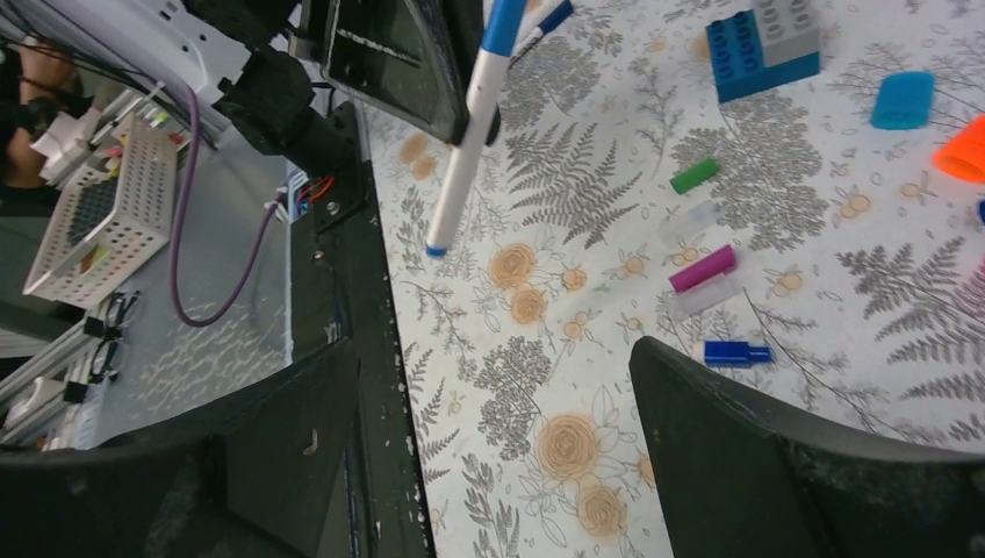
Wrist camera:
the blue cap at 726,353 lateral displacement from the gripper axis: Right 13 cm
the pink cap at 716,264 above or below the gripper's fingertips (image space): Above
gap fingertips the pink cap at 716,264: 21 cm
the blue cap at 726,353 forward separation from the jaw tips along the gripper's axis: 7 cm
